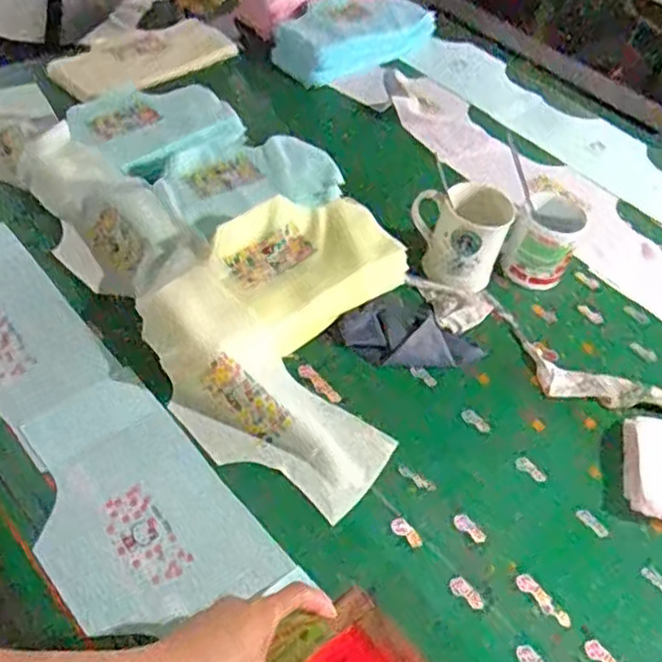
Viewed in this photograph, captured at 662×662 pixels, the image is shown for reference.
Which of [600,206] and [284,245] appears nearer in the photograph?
[284,245]

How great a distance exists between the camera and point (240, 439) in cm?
69.2

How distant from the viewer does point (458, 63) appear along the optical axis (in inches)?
49.22

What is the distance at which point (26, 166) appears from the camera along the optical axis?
86.7 cm

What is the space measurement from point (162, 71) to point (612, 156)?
0.720m

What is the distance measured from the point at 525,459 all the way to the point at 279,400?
263 millimetres

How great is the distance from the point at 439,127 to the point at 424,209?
0.305 m

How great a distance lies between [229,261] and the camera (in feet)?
2.486

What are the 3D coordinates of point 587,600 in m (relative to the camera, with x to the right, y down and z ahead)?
(0.234, 0.247, 0.634)

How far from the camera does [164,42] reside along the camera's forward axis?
1122 millimetres

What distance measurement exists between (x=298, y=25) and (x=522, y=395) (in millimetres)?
746

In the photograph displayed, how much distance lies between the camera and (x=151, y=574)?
1.942 ft

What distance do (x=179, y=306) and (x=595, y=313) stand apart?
1.669 feet

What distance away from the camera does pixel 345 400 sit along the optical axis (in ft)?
2.461

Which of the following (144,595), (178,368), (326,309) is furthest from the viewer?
(326,309)

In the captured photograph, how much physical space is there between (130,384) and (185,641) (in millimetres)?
332

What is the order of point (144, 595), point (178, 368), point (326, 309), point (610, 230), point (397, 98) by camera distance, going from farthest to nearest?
1. point (397, 98)
2. point (610, 230)
3. point (326, 309)
4. point (178, 368)
5. point (144, 595)

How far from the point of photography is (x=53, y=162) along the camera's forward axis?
852 millimetres

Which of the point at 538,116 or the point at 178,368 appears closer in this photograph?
the point at 178,368

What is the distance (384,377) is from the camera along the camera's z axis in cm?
76.3

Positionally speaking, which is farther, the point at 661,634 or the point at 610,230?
the point at 610,230

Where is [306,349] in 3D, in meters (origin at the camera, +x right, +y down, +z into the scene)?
(-0.027, 0.021, 0.768)

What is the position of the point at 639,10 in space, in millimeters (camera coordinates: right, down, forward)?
(684, -710, 1534)
